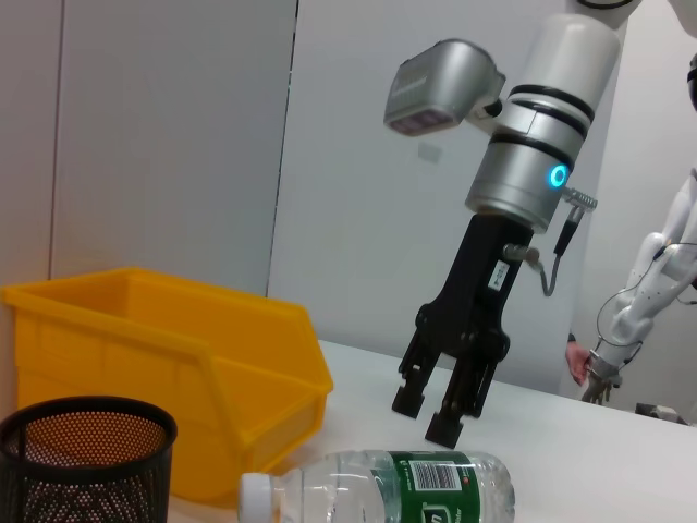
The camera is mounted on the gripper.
* **distance camera to the spot at (528, 307) (mm):** 826
* **the spot at (371, 118) range from camera (mm):** 853
* **viewer distance to the spot at (109, 61) (mm):** 558
* **the spot at (503, 446) z-depth (mm):** 620
